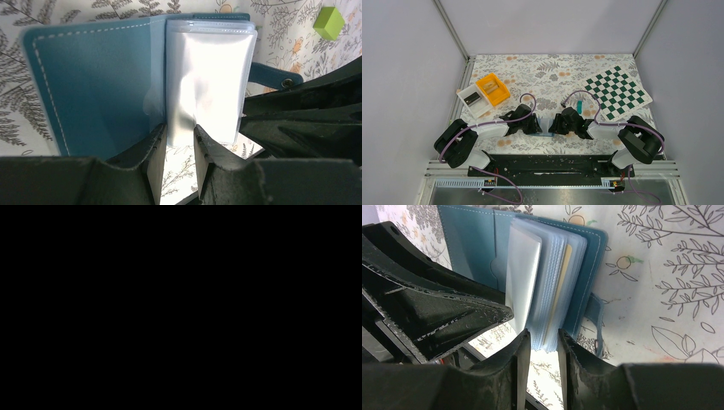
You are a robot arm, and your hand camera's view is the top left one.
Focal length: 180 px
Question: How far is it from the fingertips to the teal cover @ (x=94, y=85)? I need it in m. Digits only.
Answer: 0.072

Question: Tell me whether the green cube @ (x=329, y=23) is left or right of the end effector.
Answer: right

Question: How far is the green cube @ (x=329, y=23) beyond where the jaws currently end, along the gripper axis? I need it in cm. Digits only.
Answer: 13.1

